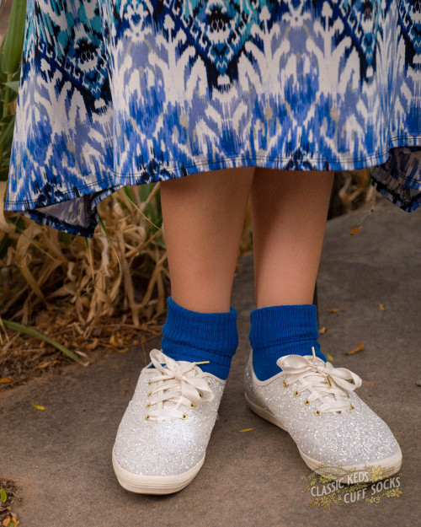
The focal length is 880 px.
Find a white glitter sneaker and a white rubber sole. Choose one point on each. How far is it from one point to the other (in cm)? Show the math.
White glitter sneaker: pixel (326, 418), depth ≈ 88.1 cm
White rubber sole: pixel (342, 470), depth ≈ 85.0 cm
Gap across the image ≈ 4.6 cm
Depth gap = 88.1 - 85.0 = 3.1 cm
Straight-line distance = √(gap across the image² + depth gap²) = √(4.6² + 3.1²) = 5.5 cm
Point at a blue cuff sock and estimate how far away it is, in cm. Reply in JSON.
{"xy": [200, 337], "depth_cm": 92.4}
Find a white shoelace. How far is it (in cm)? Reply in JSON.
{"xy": [321, 381], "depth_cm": 91.1}
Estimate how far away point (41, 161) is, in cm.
92.1
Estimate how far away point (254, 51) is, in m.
0.81
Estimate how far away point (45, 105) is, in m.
0.90
